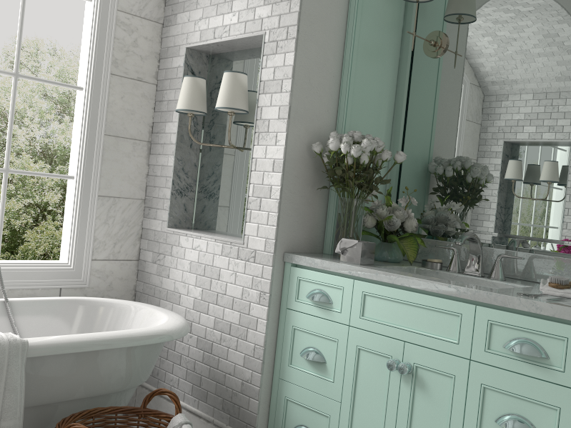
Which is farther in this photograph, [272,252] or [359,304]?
[272,252]

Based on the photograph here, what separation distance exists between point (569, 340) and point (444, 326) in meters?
0.49

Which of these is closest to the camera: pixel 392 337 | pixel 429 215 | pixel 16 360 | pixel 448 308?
pixel 16 360

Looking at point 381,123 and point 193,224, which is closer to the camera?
point 381,123

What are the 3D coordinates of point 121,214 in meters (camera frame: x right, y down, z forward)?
(-1.01, 0.00, 3.88)

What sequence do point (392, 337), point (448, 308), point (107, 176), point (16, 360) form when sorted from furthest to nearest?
point (107, 176) > point (392, 337) > point (448, 308) > point (16, 360)

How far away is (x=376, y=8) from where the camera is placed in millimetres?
3436

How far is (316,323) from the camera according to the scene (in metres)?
3.01

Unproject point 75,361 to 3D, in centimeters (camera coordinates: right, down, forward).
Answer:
(-87, 61, 261)

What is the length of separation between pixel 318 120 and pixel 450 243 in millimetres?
942

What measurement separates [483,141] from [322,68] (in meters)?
0.90

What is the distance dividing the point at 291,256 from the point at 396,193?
0.81m

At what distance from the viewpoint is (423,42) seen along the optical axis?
3529 millimetres

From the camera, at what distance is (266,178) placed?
321cm

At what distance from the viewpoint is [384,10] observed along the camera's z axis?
3486 mm

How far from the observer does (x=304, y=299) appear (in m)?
3.09

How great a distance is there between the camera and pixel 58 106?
8.76 meters

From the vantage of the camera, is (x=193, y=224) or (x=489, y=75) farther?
(x=193, y=224)

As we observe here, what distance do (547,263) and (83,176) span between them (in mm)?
2540

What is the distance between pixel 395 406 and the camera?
8.78ft

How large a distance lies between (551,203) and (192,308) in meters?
1.95

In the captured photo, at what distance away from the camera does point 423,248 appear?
11.3ft

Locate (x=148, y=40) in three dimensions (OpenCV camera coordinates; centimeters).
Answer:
(-85, -108, 390)
